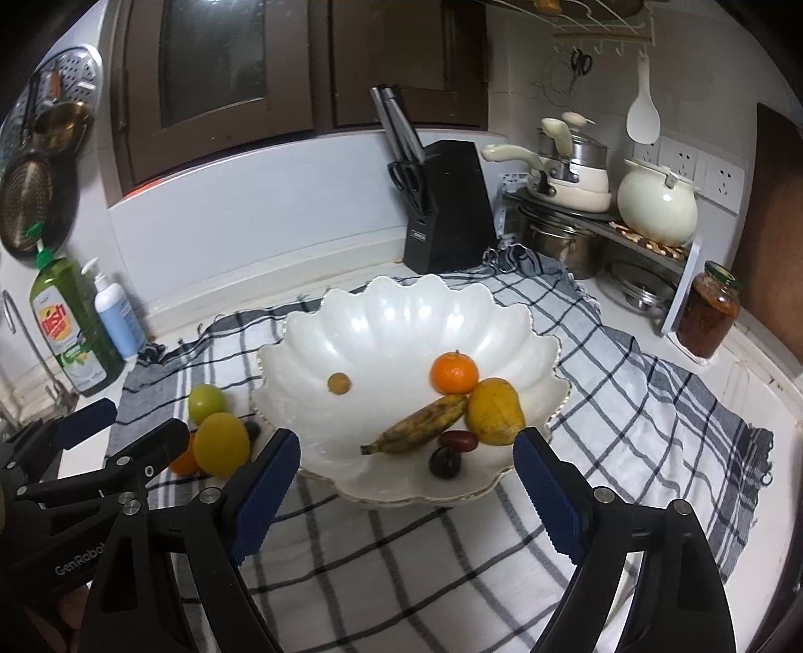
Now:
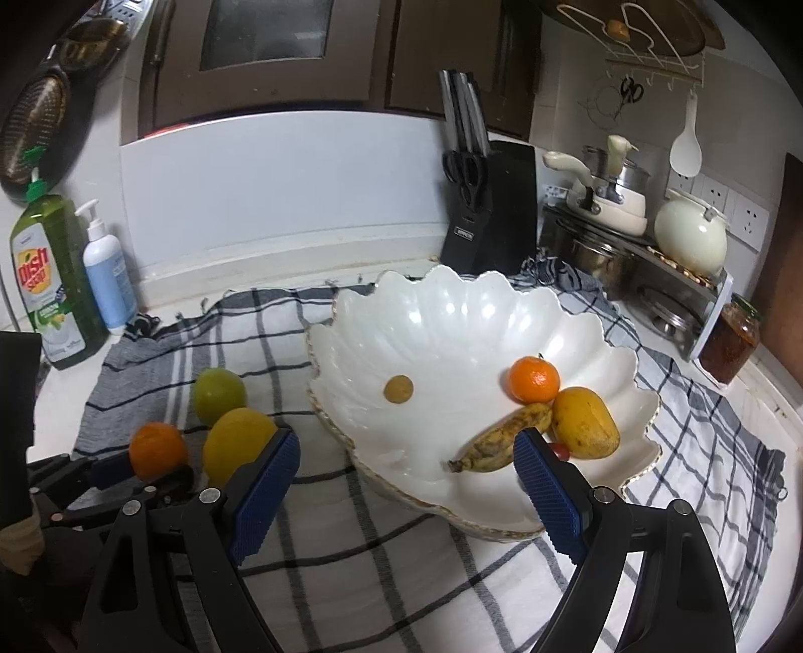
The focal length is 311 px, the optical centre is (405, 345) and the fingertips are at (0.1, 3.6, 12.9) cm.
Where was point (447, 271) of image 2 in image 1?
[386, 281]
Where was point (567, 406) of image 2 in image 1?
[476, 397]
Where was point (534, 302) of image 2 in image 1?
[467, 299]
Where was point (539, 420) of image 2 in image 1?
[446, 411]
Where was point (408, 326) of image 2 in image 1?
[351, 334]
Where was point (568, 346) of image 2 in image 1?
[499, 338]
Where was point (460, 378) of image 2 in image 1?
[397, 375]
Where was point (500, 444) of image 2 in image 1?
[403, 431]
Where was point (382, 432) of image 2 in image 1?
[317, 427]
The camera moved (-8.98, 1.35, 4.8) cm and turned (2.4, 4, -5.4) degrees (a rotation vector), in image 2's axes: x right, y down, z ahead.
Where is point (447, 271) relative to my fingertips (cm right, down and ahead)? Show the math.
Match in image 1: (386, 281)
Lens distortion: small
Corrected for the turn = (386, 281) rotated by (-2.4, -4, 5.4) degrees = (370, 292)
Parallax in x = 370 - 447 = -77 px
Pixels from centre = 370 - 405 = -35 px
Depth = (focal length * move right - pixels from centre * move ahead) / parallax = (311 * (-8.98) - (-35) * 4.8) / (-77) = (-2792.78 - (-168)) / (-77) = -2624.78 / (-77) = 34.1 cm
Right of the camera ~ 4.7 cm
Down from the camera ~ -8.3 cm
Offset = (right, down, depth) - fingertips = (4.7, -8.3, 34.1) - (0.1, 3.6, 12.9) = (4.6, -11.9, 21.2) cm
Is that point where the fingertips would close? no
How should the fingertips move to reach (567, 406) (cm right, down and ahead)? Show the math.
Match in image 1: (476, 397)
Lens distortion: too large to triangulate
Depth by eye ~ 21.9 cm
Right of the camera ~ 12.8 cm
Down from the camera ~ 4.8 cm
Offset = (right, down, depth) - fingertips = (12.8, 4.8, 21.9) - (0.1, 3.6, 12.9) = (12.7, 1.2, 9.0) cm
Is that point where the fingertips would close? no
